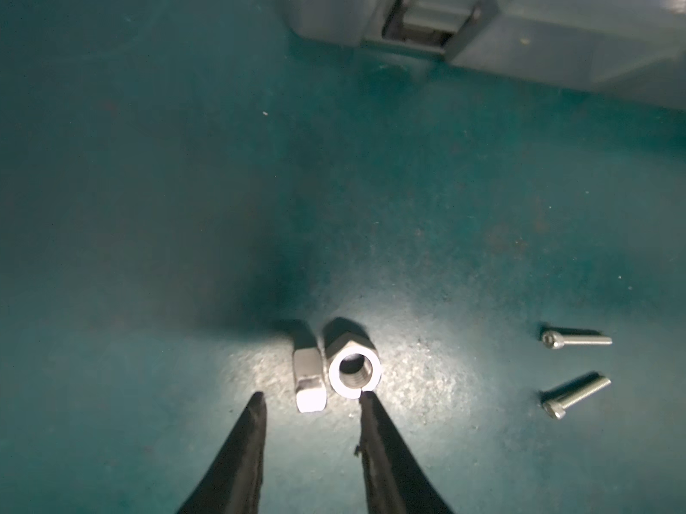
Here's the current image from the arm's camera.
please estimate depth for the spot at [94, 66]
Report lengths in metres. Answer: Approximately 0.108 metres
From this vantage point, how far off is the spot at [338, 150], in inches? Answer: Approximately 5.1 inches
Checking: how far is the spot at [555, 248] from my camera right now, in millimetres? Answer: Approximately 155 millimetres
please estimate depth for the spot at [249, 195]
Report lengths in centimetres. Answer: Approximately 12.6 centimetres
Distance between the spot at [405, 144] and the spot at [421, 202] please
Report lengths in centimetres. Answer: Approximately 2.6 centimetres
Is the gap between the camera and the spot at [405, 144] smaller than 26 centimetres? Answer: Yes
